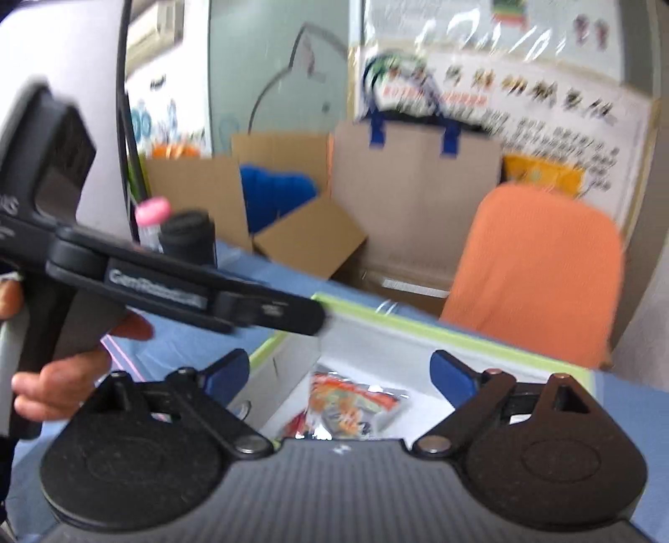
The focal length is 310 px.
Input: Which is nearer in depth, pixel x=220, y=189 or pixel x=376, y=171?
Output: pixel x=220, y=189
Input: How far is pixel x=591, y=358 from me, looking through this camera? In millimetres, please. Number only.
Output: 479
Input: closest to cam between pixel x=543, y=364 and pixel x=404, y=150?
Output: pixel x=543, y=364
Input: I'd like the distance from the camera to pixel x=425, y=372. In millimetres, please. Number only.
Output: 288
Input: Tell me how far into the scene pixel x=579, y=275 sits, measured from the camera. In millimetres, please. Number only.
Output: 481
